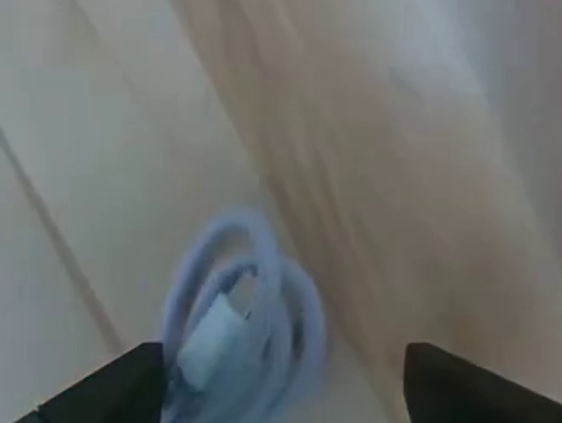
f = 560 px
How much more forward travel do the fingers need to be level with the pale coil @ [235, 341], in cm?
0.6 cm
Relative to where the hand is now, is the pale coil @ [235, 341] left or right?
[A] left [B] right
A
